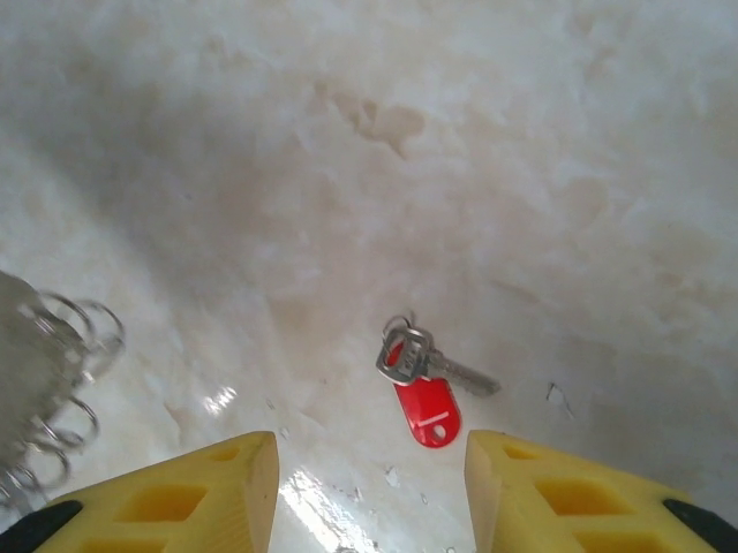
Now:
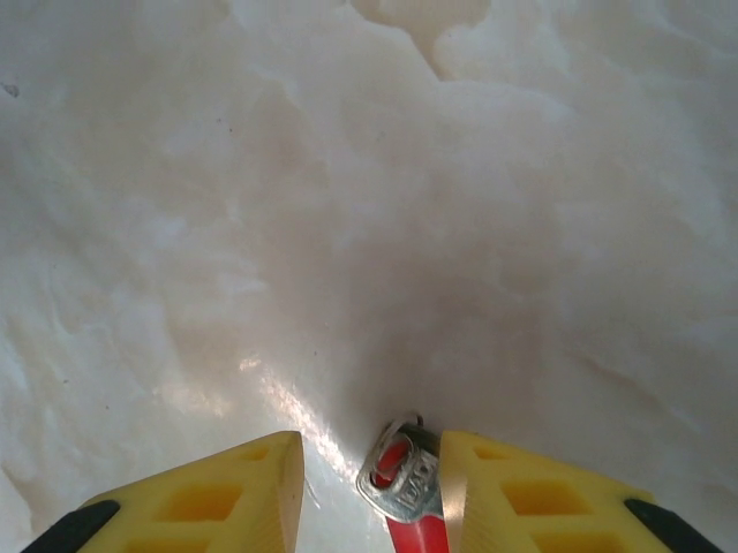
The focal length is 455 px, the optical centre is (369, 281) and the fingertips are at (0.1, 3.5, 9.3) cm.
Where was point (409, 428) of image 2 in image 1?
[405, 329]
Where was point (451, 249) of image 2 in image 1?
[418, 236]
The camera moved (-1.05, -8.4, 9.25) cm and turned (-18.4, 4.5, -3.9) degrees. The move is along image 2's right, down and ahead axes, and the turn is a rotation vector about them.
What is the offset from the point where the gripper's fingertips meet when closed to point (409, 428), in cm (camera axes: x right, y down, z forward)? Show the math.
Same point in image 1: (405, 329)
Lens distortion: small
Without the rotation = (405, 329) rotated by (18.4, -4.5, 3.9) degrees = (371, 182)
Shift in y = 182 - 428 = -246 px
Pixels from centre = 182 - 281 = -99 px
Depth = (focal length × move down - pixels from centre × move ahead) / shift = (455 × (-8.4) - (-99) × 9.25) / (-246) = (-3822 - (-915.75)) / (-246) = -2906.25 / (-246) = 11.8 cm
Right of the camera = (x - centre x) × depth / focal length = (409 - 369) × 11.8 / 455 = 1.0 cm
Down from the camera = (y - centre y) × depth / focal length = (428 - 281) × 11.8 / 455 = 3.8 cm
From the fingertips = (right, down, depth) - fingertips = (1.0, 3.8, 11.8) - (0.1, 3.5, 9.3) = (0.9, 0.3, 2.5) cm
Between the fingers? no
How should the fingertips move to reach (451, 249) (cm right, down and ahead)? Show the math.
Same point in image 1: (418, 236)
Lens distortion: small
Without the rotation = (418, 236) rotated by (18.4, -4.5, 3.9) degrees = (393, 81)
Shift in y = 81 - 249 = -168 px
Pixels from centre = 81 - 281 = -200 px
Depth = (focal length × move down - pixels from centre × move ahead) / shift = (455 × (-8.4) - (-200) × 9.25) / (-168) = (-3822 - (-1850)) / (-168) = -1972 / (-168) = 11.7 cm
Right of the camera = (x - centre x) × depth / focal length = (451 - 369) × 11.7 / 455 = 2.1 cm
Down from the camera = (y - centre y) × depth / focal length = (249 - 281) × 11.7 / 455 = -0.8 cm
From the fingertips = (right, down, depth) - fingertips = (2.1, -0.8, 11.7) - (0.1, 3.5, 9.3) = (2.0, -4.3, 2.4) cm
Between the fingers? no
